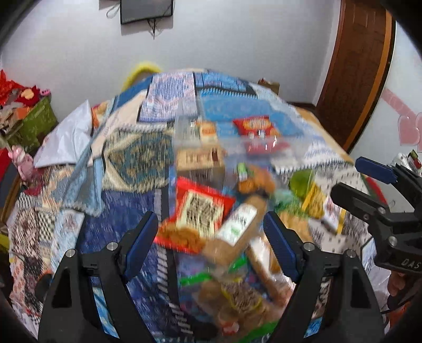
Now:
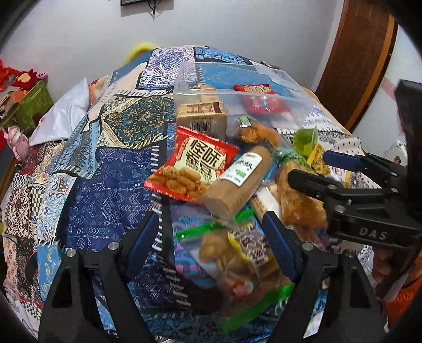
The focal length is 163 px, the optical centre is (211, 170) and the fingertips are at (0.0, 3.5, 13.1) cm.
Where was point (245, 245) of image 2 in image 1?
[234, 297]
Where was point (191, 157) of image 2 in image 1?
[190, 212]
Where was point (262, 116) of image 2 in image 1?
[261, 155]
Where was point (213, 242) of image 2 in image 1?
[209, 290]
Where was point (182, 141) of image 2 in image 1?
[181, 196]
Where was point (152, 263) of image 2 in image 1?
[160, 300]
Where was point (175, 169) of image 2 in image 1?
[177, 227]
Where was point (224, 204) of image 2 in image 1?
[220, 260]
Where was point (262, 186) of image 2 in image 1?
[256, 235]
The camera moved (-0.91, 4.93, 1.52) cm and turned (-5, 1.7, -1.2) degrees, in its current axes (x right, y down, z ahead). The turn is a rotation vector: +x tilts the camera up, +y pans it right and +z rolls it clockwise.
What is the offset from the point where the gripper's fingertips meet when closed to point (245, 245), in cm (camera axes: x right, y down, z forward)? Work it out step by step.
Match in image 1: (234, 297)
Lens distortion: too large to triangulate
Depth by eye ≈ 10.6 cm
Right of the camera ≈ 2.4 cm
Down from the camera ≈ 5.3 cm
Offset = (right, down, depth) - fingertips = (2.4, 5.3, 10.6) - (0.0, 3.5, 13.1) = (2.4, 1.8, -2.5) cm
Would the fingertips close on that exact spot? maybe
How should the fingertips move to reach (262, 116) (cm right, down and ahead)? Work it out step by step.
Match in image 1: (261, 155)
Lens distortion: too large to triangulate
Depth by eye ≈ 26.5 cm
Right of the camera ≈ 9.0 cm
Down from the camera ≈ -9.5 cm
Offset = (right, down, depth) - fingertips = (9.0, -9.5, 26.5) - (0.0, 3.5, 13.1) = (9.0, -13.0, 13.4) cm
Would the fingertips close on that exact spot? no
